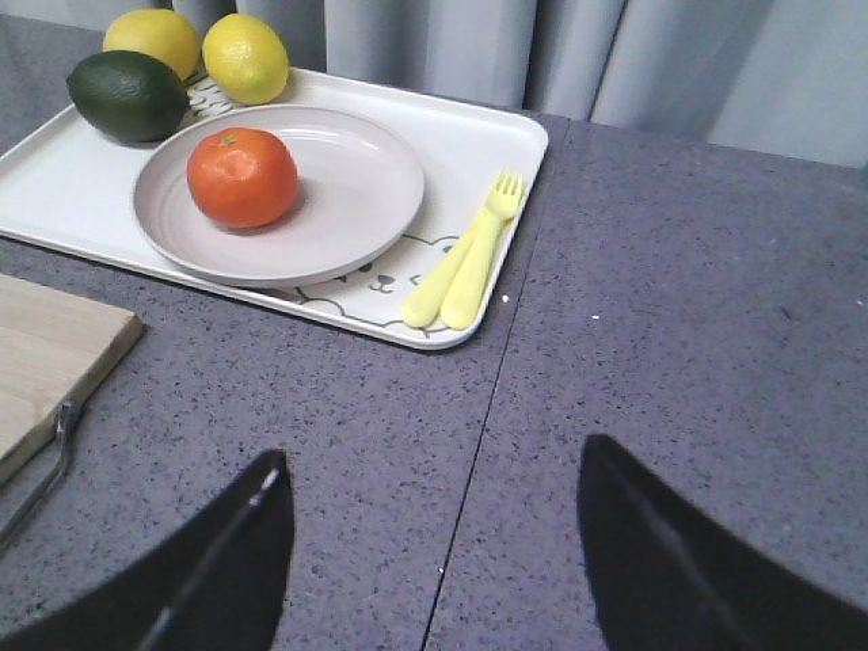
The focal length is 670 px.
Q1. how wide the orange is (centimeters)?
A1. about 6.9 cm

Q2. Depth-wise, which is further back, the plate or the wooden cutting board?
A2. the plate

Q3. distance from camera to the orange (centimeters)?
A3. about 42.4 cm

